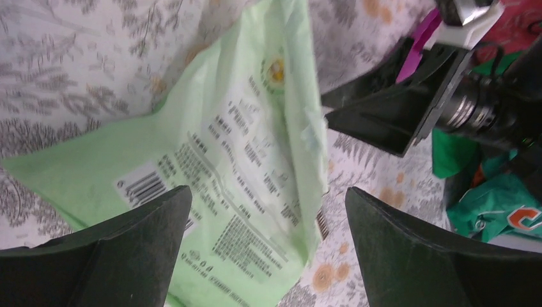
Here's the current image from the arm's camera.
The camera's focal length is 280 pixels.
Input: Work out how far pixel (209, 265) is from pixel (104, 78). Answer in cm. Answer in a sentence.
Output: A straight line from pixel (209, 265) to pixel (104, 78) would be 18.0 centimetres long.
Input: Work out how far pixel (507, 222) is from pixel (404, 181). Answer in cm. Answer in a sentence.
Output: A straight line from pixel (507, 222) to pixel (404, 181) would be 26.9 centimetres long.
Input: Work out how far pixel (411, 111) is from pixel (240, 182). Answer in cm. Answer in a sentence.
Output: A straight line from pixel (411, 111) to pixel (240, 182) would be 16.4 centimetres long.
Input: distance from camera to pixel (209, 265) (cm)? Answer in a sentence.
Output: The depth of pixel (209, 265) is 23.2 centimetres.
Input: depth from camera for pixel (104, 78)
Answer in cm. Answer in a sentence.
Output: From the lens, pixel (104, 78) is about 22.6 centimetres away.
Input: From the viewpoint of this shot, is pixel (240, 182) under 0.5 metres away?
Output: Yes
